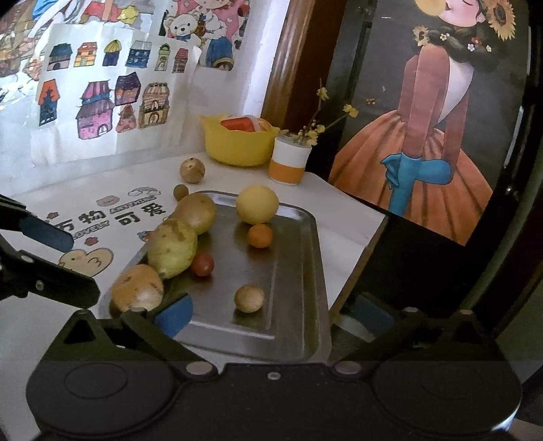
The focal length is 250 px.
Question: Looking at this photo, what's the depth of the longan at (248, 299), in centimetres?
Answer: 21.9

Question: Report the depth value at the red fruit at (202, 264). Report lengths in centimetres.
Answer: 25.2

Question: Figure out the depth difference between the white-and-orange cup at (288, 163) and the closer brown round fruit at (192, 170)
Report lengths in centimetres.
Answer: 8.7

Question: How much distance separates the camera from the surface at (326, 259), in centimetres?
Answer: 34.3

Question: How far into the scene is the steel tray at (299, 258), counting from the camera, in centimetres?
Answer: 31.9

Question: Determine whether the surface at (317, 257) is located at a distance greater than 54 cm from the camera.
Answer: no

